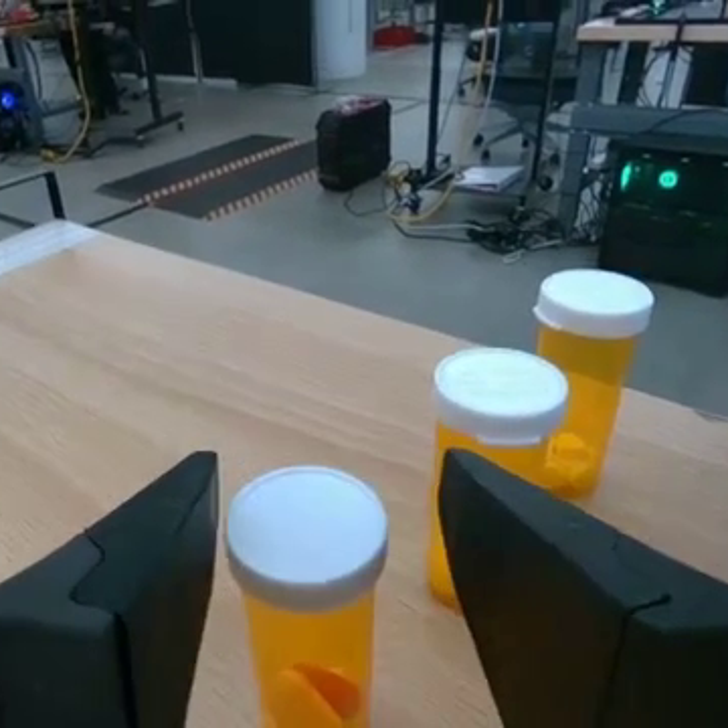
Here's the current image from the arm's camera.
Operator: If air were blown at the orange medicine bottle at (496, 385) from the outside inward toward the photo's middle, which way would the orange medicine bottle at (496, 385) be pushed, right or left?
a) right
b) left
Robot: b)
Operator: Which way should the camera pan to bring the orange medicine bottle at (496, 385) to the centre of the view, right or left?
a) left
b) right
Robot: b)
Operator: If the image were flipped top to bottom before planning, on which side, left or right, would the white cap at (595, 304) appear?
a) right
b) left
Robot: a)
